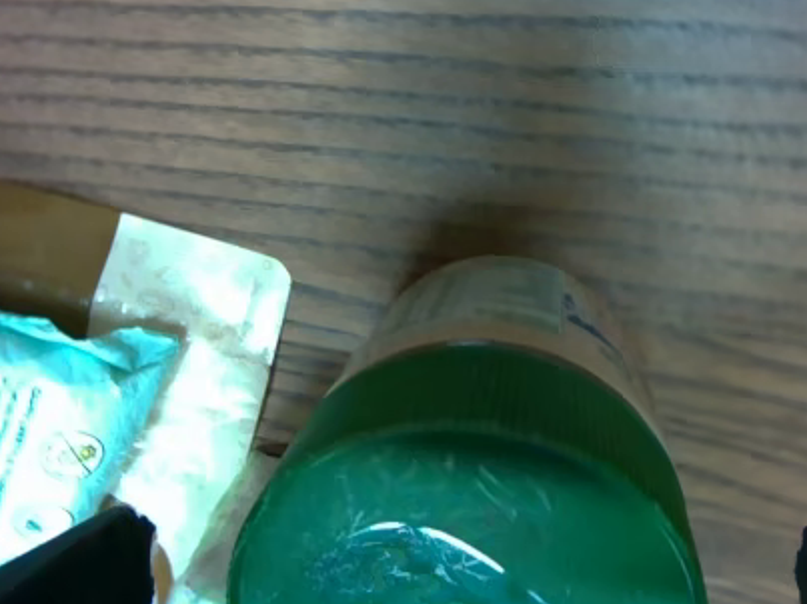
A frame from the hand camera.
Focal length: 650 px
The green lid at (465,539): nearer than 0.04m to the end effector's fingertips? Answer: yes
